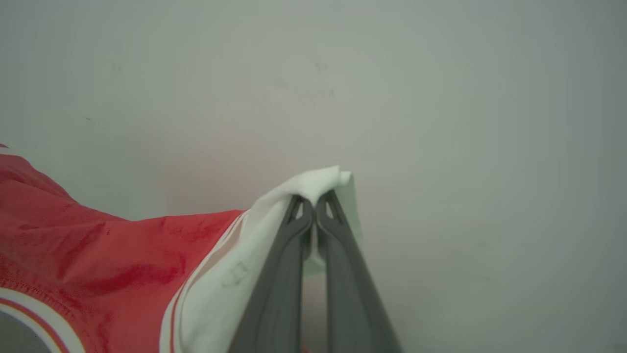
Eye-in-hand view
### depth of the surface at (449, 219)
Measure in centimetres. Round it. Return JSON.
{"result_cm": 29}

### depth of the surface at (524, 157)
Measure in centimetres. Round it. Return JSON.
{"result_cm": 24}

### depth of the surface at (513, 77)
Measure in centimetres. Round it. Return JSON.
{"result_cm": 23}

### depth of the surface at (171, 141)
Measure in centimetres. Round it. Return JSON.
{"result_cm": 36}

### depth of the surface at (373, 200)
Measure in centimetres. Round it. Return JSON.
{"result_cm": 31}

